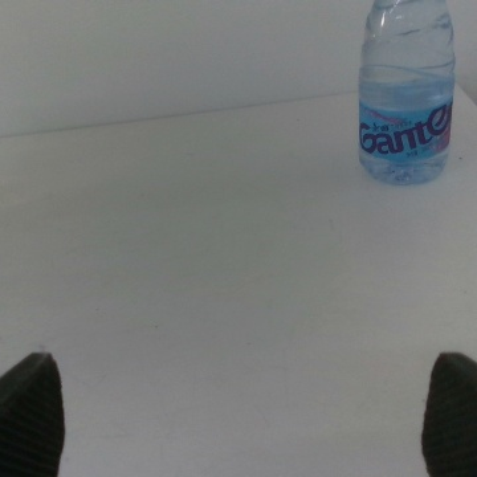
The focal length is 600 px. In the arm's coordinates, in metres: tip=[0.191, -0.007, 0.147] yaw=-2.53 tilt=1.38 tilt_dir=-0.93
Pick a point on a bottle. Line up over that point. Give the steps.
Bottle: pixel (407, 47)
Where the gripper would land: below the image
Offset right in the image ≈ 0.119 m
Offset up in the image ≈ 0.328 m
Image right, in the arm's axes = (cos(yaw), sin(yaw)) = (cos(-2.53), sin(-2.53)) = (-0.819, -0.574)
Image up, in the arm's axes = (-sin(yaw), cos(yaw)) = (0.574, -0.819)
Move = offset right × image right + offset up × image up = 0.119 × (-0.819, -0.574) + 0.328 × (0.574, -0.819) = (0.091, -0.337) m
New position = tip + move = (0.191, -0.007) + (0.091, -0.337) = (0.282, -0.344) m
Distance to move = √(0.091² + (-0.337)²) = 0.349 m
Lined up before moving (within 0.02 m)? 0.349 ≥ 0.02, so no
